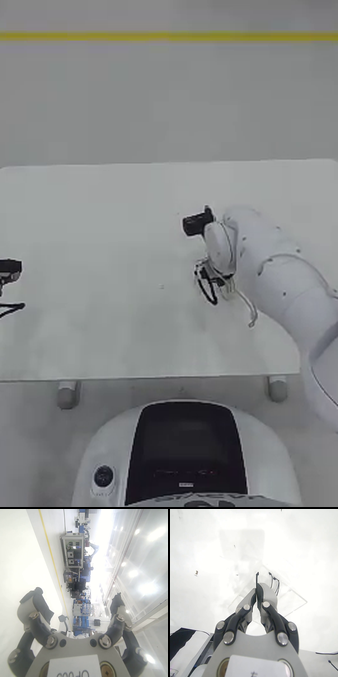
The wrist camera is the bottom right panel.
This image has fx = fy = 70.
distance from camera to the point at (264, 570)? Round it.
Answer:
About 0.13 m
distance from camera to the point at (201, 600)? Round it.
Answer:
About 0.18 m
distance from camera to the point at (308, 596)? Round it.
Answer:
About 0.16 m
